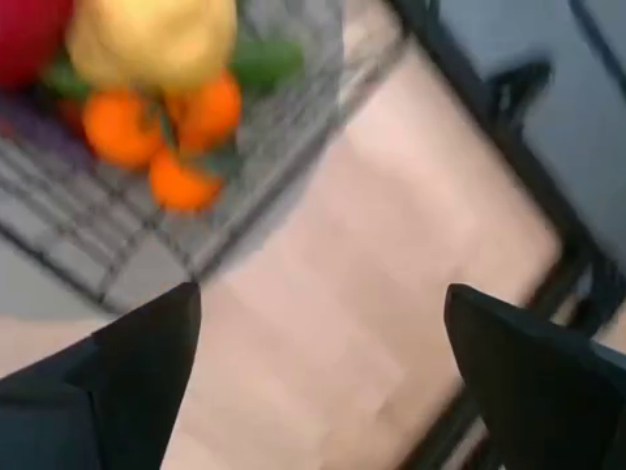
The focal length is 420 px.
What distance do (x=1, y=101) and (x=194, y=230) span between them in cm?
14.0

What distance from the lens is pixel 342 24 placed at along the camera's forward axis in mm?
334

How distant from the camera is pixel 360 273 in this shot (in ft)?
1.059

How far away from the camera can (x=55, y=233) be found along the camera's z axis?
26.1 centimetres

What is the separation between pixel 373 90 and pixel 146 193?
195mm

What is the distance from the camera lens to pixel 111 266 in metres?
0.275

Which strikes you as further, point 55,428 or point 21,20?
point 21,20

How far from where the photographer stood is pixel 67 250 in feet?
0.866

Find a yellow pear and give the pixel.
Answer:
(155, 37)

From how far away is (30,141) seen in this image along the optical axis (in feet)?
0.818

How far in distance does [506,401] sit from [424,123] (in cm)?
30.4

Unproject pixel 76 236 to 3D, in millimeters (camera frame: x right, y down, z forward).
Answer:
(-156, 1, 266)

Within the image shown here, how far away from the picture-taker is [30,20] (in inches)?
6.79

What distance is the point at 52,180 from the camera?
0.260m

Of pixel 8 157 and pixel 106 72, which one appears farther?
pixel 8 157

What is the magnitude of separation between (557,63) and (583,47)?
0.039 m

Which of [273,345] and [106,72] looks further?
[273,345]

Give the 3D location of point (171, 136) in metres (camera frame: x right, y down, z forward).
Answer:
(-0.080, -0.055, 0.232)
